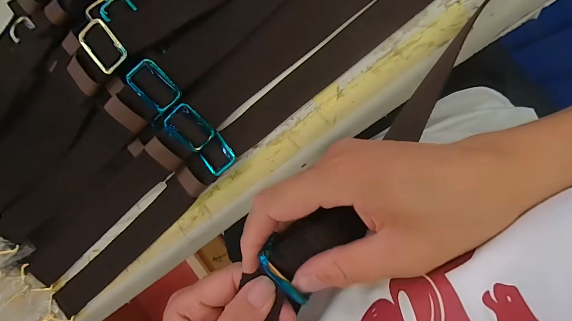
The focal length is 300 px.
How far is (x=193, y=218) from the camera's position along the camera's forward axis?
0.329 meters

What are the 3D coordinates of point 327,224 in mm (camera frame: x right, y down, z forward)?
(25, 39, 181)

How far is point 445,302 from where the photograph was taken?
151 mm

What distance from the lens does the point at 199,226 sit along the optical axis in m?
0.327

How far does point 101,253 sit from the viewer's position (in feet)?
1.178

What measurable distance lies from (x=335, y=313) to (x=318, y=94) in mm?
196

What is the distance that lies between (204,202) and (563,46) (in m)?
0.975

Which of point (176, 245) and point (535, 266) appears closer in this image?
point (535, 266)

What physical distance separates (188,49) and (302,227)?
0.206 metres

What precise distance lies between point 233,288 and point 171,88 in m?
0.183

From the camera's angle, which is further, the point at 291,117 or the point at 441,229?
the point at 291,117

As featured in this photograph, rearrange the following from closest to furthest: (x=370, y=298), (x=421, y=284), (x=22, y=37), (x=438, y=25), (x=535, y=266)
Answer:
(x=535, y=266), (x=421, y=284), (x=370, y=298), (x=438, y=25), (x=22, y=37)

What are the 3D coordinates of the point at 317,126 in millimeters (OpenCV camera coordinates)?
(31, -34, 298)

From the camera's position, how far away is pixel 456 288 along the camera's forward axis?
14.9cm

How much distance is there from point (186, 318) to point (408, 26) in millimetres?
310

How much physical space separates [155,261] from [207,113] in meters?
0.185

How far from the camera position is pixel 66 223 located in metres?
0.349

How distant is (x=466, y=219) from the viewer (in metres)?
0.149

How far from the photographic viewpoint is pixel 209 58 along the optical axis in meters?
0.291

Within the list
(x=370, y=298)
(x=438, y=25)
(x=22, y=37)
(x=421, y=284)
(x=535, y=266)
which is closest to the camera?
(x=535, y=266)

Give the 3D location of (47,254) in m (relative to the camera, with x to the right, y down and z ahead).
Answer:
(-0.289, 0.115, 0.361)

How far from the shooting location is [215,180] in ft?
1.032

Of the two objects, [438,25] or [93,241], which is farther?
[93,241]
